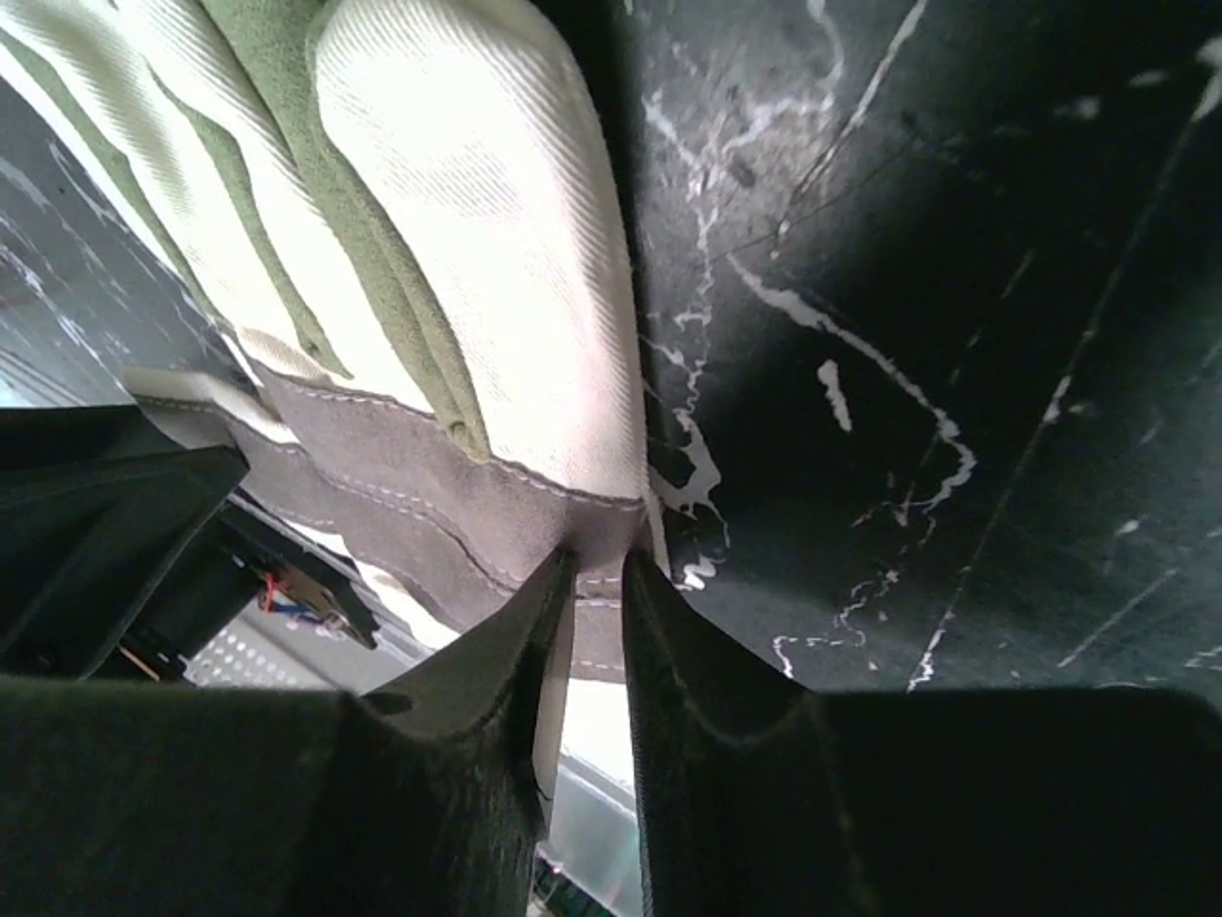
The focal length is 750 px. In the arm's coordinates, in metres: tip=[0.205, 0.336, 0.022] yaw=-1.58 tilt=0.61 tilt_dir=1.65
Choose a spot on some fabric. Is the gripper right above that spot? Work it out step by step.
Fabric: pixel (455, 104)
Going straight down, the gripper lands at: (599, 565)
Error right in the picture ≈ -0.016 m
Error up in the picture ≈ 0.089 m
Picture right, in the arm's axes = (cos(yaw), sin(yaw)) = (cos(-1.58), sin(-1.58)) = (-0.009, -1.000)
Picture up, in the arm's axes = (-sin(yaw), cos(yaw)) = (1.000, -0.009)
Move = error right × picture right + error up × picture up = -0.016 × (-0.009, -1.000) + 0.089 × (1.000, -0.009) = (0.089, 0.015) m
New position = tip + move = (0.205, 0.336) + (0.089, 0.015) = (0.294, 0.351) m
Length of the move = √(0.089² + 0.015²) = 0.090 m
Lined up (within 0.02 m)? 0.090 ≥ 0.02, so no
